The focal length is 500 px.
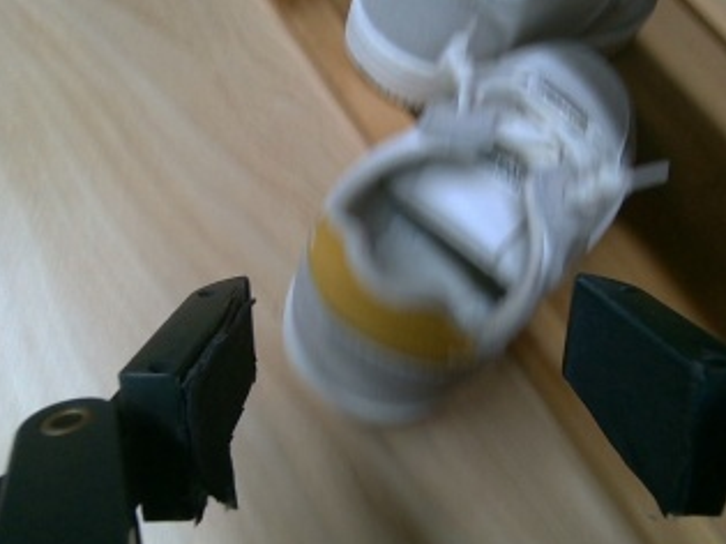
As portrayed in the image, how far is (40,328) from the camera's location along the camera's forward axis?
0.163m

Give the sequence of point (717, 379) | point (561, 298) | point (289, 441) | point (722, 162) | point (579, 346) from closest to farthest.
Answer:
1. point (717, 379)
2. point (579, 346)
3. point (289, 441)
4. point (561, 298)
5. point (722, 162)

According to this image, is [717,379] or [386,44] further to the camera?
[386,44]

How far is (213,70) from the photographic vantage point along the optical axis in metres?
0.213

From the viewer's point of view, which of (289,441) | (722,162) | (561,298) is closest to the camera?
(289,441)

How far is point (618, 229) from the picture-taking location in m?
0.212

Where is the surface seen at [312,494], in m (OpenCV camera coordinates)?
(-0.016, 0.070, 0.158)

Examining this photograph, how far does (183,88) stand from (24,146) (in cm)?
6.3

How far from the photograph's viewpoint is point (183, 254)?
180 mm

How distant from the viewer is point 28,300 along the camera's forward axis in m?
0.166

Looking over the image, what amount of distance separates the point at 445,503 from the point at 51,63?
0.224 m

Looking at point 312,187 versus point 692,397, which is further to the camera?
point 312,187

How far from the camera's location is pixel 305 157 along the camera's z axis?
20.4cm

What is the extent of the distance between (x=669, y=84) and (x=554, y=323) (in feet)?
0.498

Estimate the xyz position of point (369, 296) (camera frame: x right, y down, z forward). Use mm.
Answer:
(2, 6, 133)

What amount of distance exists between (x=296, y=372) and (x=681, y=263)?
0.549 ft

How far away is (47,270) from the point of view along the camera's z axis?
17.1 centimetres

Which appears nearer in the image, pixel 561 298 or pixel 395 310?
pixel 395 310

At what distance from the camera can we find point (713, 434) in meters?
0.066

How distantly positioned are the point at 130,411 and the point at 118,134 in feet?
0.526

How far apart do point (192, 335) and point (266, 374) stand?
9.8cm

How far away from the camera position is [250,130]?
20.4 cm

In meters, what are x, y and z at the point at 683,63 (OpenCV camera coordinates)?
(0.167, -0.109, 0.257)
